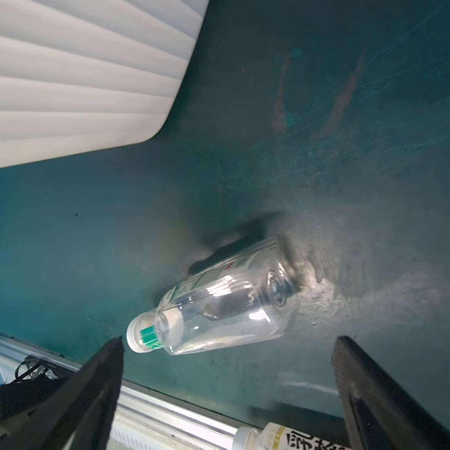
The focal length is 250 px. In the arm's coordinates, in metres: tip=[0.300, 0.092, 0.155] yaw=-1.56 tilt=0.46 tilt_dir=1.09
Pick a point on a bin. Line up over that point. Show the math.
Bin: at (18, 77)
Where the gripper would land: (291, 236)
Gap right in the picture ~ -0.109 m
Gap up in the picture ~ 0.101 m
Picture right, in the arm's axes = (cos(yaw), sin(yaw)) = (cos(-1.56), sin(-1.56)) = (0.011, -1.000)
Picture up, in the arm's axes = (-sin(yaw), cos(yaw)) = (1.000, 0.011)
Move = gap right * picture right + gap up * picture up = -0.109 * (0.011, -1.000) + 0.101 * (1.000, 0.011) = (0.100, 0.110) m
Goal = tip + move = (0.300, 0.092) + (0.100, 0.110) = (0.400, 0.202) m
Length of the move = sqrt(0.100**2 + 0.110**2) = 0.149 m
Lined up before moving (within 0.02 m)? 0.149 >= 0.02, so no
